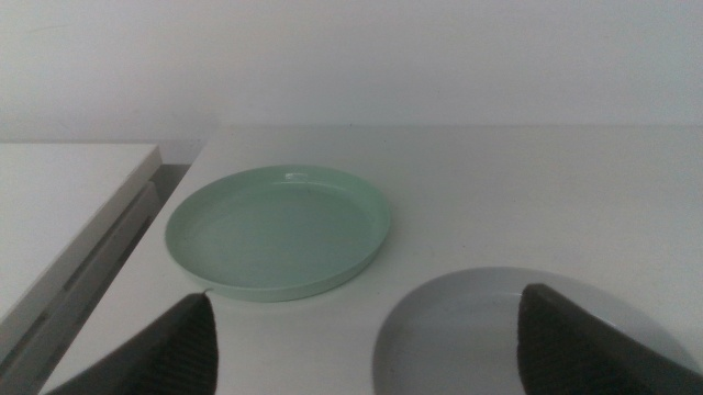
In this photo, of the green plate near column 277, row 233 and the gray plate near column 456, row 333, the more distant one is the green plate.
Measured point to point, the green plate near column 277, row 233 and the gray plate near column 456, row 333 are 0.18 m apart.
